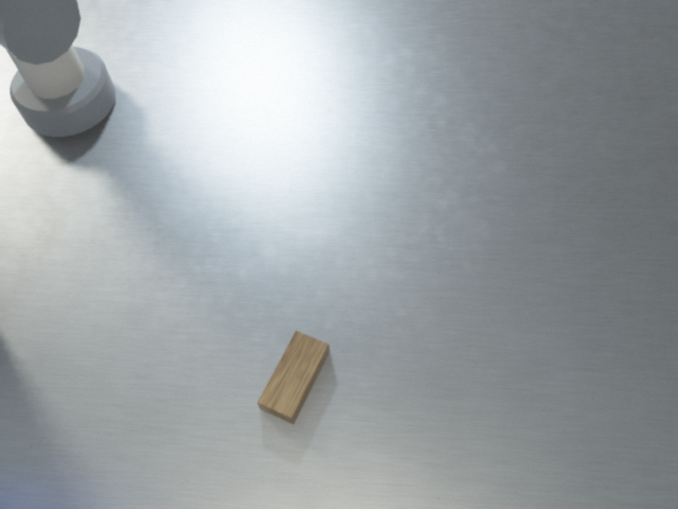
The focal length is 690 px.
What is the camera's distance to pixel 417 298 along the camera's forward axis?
552 mm

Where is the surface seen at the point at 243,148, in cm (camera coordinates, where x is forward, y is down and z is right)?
(63.9, -9.7, -8.9)

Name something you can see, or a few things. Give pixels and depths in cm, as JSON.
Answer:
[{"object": "block", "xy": [293, 376], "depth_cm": 50.7}]

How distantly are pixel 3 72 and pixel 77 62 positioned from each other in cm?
12.5

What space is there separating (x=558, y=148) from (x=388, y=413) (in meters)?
0.290

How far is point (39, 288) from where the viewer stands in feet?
1.881

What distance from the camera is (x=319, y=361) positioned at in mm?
512

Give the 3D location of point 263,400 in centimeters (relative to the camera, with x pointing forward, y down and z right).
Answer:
(49.9, 10.5, -5.5)

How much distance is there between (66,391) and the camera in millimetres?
526

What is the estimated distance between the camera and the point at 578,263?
56.1 cm

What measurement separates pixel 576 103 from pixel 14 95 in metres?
0.523

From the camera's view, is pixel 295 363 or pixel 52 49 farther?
pixel 52 49

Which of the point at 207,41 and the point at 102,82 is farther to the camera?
the point at 207,41

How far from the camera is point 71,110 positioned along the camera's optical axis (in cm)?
63.0

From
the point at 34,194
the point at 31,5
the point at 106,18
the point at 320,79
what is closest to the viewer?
the point at 31,5

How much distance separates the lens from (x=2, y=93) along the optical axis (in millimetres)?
690

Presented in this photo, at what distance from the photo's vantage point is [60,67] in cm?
61.4

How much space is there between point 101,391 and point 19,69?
0.981 ft
